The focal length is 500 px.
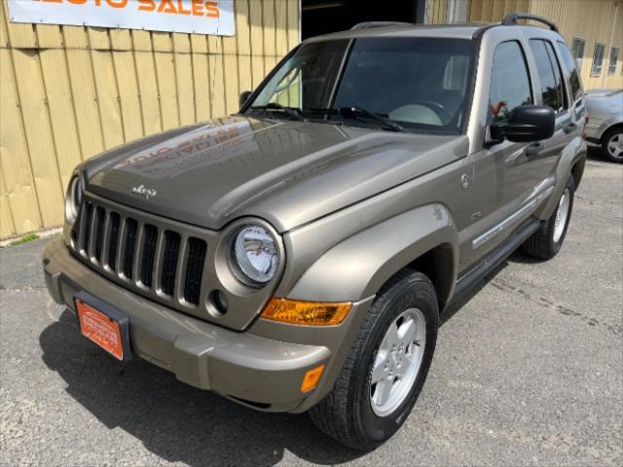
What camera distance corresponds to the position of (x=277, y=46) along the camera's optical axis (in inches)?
255

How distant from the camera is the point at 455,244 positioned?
2457mm

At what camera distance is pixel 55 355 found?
3.03 m

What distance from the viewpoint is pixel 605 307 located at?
374 cm

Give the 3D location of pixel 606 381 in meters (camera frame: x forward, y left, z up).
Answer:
(2.85, -1.68, -0.84)

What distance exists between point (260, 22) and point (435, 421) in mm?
5234

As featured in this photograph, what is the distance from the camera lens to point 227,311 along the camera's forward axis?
185 cm

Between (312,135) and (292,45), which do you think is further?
(292,45)

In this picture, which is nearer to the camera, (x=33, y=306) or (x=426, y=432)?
(x=426, y=432)

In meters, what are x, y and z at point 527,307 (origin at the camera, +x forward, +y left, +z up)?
(3.72, -1.60, -0.55)

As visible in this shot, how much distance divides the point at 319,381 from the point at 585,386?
1.81m

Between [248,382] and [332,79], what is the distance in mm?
2100

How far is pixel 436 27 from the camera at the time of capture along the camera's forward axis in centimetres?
321

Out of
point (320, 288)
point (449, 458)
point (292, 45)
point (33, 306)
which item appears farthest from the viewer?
point (292, 45)

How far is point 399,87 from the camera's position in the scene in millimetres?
2912

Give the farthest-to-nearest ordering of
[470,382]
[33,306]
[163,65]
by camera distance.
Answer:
[163,65], [33,306], [470,382]

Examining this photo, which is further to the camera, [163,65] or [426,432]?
[163,65]

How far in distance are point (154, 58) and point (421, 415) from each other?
14.7 feet

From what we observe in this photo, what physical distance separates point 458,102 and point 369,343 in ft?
4.89

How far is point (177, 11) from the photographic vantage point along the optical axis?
533cm

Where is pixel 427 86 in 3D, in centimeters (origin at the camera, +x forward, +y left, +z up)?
(286, -66, 84)

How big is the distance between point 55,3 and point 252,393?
4.32m

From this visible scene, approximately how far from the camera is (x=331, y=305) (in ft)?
5.90
